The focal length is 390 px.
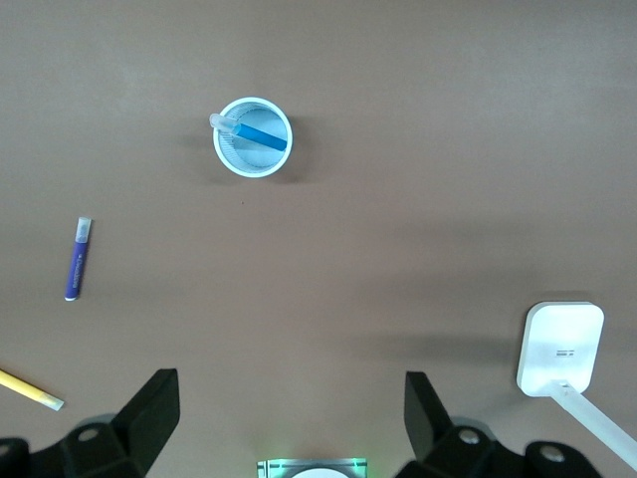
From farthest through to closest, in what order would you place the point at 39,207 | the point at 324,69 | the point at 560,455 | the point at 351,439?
1. the point at 351,439
2. the point at 39,207
3. the point at 324,69
4. the point at 560,455

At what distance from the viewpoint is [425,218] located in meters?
0.58

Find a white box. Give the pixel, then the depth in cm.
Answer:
(559,350), 61.8 cm

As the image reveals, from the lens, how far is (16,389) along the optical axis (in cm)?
61.1

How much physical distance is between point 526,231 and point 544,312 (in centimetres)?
13.4

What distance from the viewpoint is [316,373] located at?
63.6 centimetres

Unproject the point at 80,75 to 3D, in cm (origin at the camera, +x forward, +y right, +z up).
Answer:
(50.8, -32.1, 22.0)

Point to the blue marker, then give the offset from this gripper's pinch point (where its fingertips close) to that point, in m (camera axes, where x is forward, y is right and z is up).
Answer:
(261, 137), offset (0.320, -0.064, 0.189)

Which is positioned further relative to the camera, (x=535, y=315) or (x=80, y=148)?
(x=535, y=315)

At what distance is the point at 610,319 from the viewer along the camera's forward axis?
2.066ft

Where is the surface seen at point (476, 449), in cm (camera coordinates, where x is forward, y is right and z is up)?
(9.9, 4.0, -5.4)

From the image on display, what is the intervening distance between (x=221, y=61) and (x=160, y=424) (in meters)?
0.49

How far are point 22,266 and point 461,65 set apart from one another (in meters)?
0.70

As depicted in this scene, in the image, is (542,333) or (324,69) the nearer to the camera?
(324,69)

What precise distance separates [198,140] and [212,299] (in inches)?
9.35

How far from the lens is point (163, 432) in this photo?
13.4cm

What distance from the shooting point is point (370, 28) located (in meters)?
0.51

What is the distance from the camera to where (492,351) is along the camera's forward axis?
637mm

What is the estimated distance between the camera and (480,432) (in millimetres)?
106
